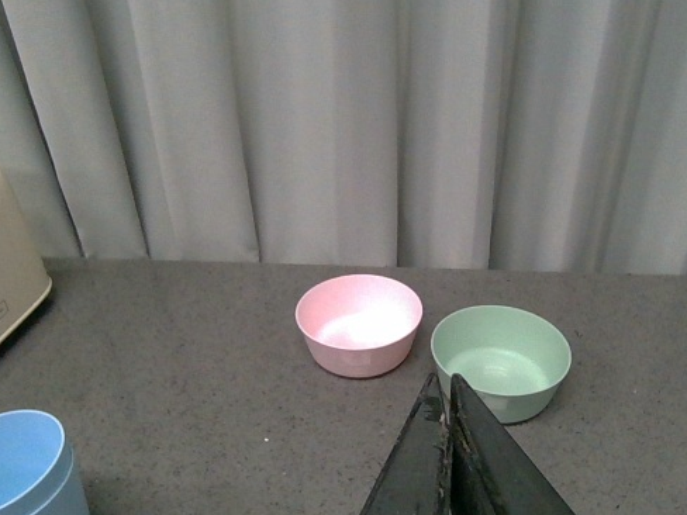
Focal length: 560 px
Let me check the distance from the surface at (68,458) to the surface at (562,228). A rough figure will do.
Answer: 55 cm
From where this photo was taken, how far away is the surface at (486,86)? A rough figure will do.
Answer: 57 cm
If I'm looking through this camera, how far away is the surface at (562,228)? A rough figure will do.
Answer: 65 cm
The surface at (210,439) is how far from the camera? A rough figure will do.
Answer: 47 cm
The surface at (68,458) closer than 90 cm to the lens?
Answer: Yes
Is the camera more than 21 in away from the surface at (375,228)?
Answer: Yes
